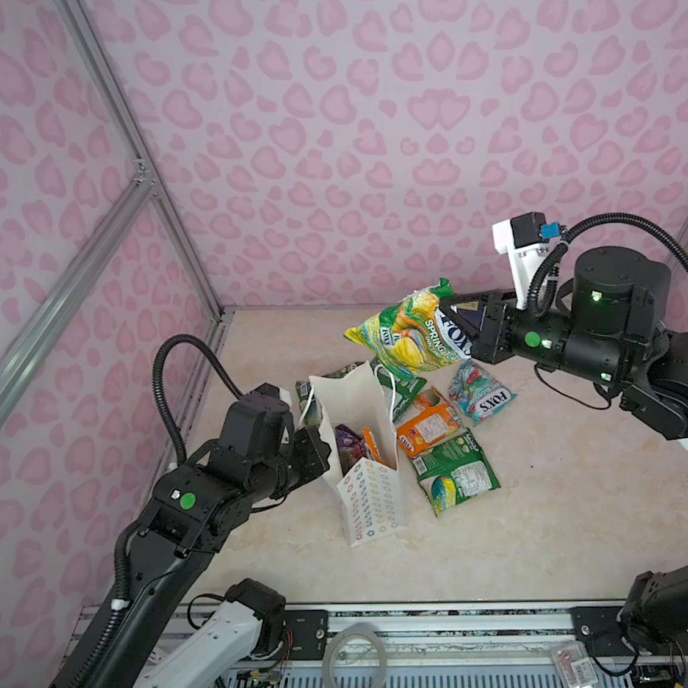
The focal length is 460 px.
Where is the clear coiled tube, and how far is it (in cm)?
(367, 631), 70.8 cm
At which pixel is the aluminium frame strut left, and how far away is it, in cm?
(137, 185), 90.2 cm
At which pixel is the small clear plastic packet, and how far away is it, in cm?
(572, 664), 70.1 cm
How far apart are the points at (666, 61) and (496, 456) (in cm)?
80.8
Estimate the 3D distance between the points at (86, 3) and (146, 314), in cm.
54.0
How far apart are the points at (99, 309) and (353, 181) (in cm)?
55.3
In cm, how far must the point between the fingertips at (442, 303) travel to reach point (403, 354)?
8.8
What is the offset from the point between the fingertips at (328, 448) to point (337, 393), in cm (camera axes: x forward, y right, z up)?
7.7, 0.2, 7.6
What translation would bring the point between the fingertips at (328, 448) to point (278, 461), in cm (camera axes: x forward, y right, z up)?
-14.5, -3.4, 1.7
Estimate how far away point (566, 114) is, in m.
0.899
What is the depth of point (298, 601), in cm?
79.3
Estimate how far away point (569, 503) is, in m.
0.892
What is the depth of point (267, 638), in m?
0.651
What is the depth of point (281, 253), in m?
1.126
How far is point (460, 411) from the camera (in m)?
1.011
